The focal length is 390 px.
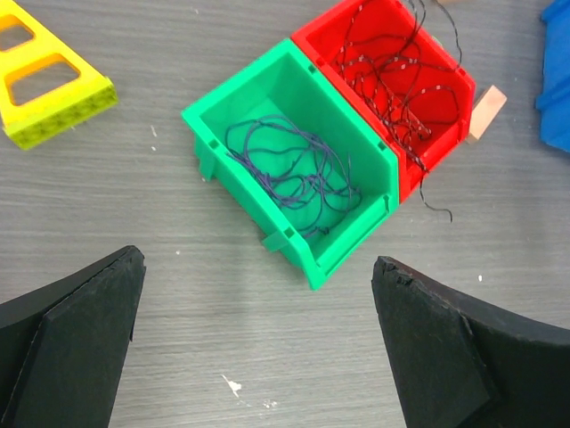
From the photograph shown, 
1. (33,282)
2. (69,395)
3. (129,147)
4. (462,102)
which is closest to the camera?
(69,395)

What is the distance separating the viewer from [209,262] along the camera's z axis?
35.0 centimetres

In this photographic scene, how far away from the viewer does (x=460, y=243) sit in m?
0.42

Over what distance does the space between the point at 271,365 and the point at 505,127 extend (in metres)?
0.39

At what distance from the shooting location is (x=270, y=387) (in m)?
0.34

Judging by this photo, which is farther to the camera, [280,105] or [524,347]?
[280,105]

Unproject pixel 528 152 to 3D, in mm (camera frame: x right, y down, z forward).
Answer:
(291, -73, 472)

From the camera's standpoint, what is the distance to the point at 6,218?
1.033ft

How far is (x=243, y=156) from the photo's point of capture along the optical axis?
1.228 feet

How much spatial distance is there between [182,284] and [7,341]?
0.28m

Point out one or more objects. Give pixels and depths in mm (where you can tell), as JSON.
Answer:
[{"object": "green bin", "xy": [333, 259], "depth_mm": 342}, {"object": "dark cables", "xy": [395, 76]}, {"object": "purple cables", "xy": [293, 169]}, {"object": "red bin", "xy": [444, 134], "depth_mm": 392}, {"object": "bench", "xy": [155, 357], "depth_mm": 322}]

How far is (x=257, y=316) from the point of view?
35.1cm

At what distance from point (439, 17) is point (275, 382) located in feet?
1.52

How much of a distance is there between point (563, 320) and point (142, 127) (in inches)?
19.23

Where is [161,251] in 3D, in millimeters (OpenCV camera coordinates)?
(-111, 34, 341)

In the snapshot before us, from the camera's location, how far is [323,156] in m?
0.39

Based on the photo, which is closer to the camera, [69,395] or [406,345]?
[69,395]

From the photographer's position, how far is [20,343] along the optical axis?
0.229 feet
